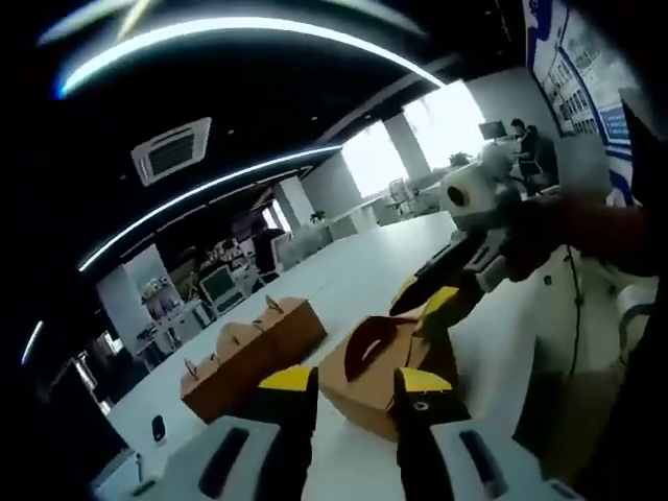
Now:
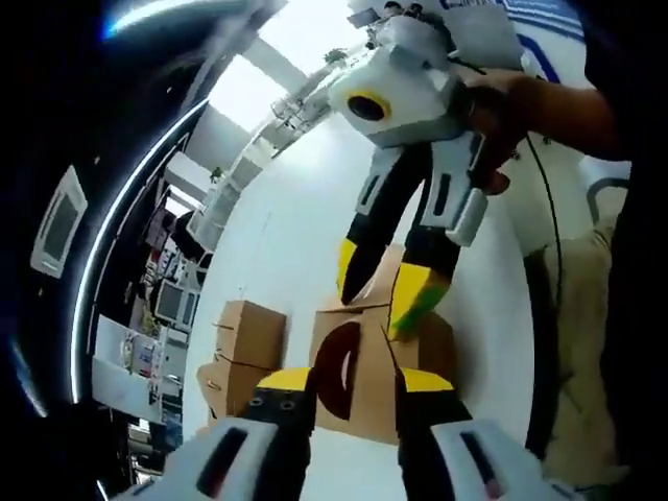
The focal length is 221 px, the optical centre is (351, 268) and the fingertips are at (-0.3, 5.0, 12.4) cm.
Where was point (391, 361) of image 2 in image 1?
[406, 358]
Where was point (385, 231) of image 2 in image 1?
[440, 280]
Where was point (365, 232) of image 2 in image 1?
[427, 274]
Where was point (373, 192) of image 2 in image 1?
[442, 253]
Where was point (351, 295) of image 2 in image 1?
[398, 312]
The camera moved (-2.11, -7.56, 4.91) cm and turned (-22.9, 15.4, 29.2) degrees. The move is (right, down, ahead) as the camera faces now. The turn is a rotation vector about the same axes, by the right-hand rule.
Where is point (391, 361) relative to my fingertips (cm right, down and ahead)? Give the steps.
Same point in image 1: (406, 358)
Lens distortion: small
With the camera's turn undone = (406, 358) rotated by (22.9, -15.4, -29.2) degrees = (358, 247)
Parallax in y = 247 − 361 = -114 px
Pixels from centre = 247 − 268 = -21 px
Depth = (focal length × move down − pixels from centre × move ahead) ÷ parallax = (221 × (-7.56) − (-21) × 4.91) ÷ (-114) = (-1670.76 − (-103.11)) ÷ (-114) = -1567.65 ÷ (-114) = 13.8 cm
Right of the camera ≈ 2.8 cm
Down from the camera ≈ 6.2 cm
Offset = (right, down, depth) − fingertips = (2.8, 6.2, 13.8) − (-0.3, 5.0, 12.4) = (3.1, 1.2, 1.4) cm
Between the fingers? maybe
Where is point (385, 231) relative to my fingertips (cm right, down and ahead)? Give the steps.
Same point in image 1: (440, 280)
Lens distortion: small
With the camera's turn undone = (440, 280) rotated by (22.9, -15.4, -29.2) degrees = (355, 162)
Parallax in y = 162 − 231 = -69 px
Pixels from centre = 162 − 268 = -106 px
Depth = (focal length × move down − pixels from centre × move ahead) ÷ parallax = (221 × (-7.56) − (-106) × 4.91) ÷ (-69) = (-1670.76 − (-520.46)) ÷ (-69) = -1150.3 ÷ (-69) = 16.7 cm
Right of the camera ≈ 2.7 cm
Down from the camera ≈ -2.9 cm
Offset = (right, down, depth) − fingertips = (2.7, -2.9, 16.7) − (-0.3, 5.0, 12.4) = (3.0, -7.9, 4.3) cm
Between the fingers? no
